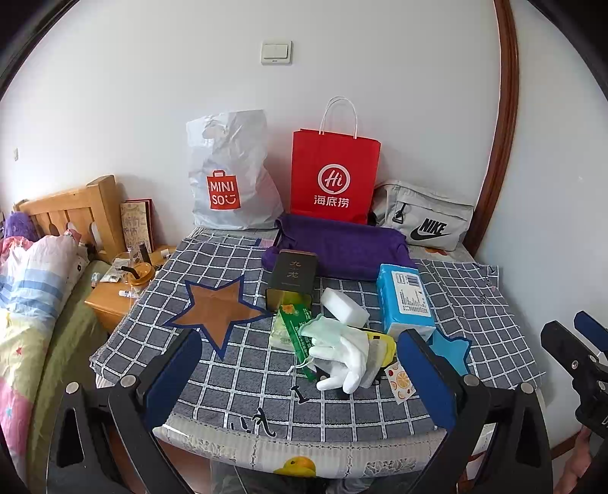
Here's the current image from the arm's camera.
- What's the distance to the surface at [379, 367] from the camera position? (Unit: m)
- 0.304 m, roughly.
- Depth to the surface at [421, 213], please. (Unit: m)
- Close to 0.603 m.
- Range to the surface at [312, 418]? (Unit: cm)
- Around 26.4 cm.
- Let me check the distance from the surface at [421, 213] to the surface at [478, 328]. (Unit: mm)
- About 359 mm.
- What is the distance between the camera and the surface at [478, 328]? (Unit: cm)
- 39.8 cm or so.
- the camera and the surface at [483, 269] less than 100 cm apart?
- yes
